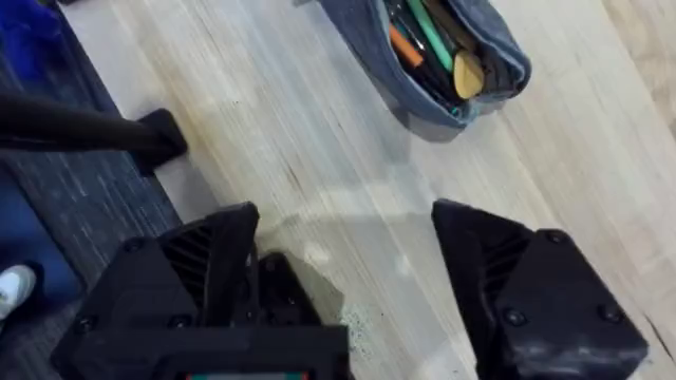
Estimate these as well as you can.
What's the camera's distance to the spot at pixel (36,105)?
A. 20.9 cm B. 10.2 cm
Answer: A. 20.9 cm
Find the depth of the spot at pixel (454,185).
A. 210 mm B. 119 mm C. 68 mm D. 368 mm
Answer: D. 368 mm
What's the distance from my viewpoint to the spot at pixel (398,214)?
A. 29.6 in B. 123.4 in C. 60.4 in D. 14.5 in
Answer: D. 14.5 in
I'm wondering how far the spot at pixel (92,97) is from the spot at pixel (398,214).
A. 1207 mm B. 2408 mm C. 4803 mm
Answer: A. 1207 mm
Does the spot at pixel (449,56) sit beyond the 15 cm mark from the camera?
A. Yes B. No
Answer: A. Yes
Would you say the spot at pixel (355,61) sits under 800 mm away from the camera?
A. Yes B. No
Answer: A. Yes
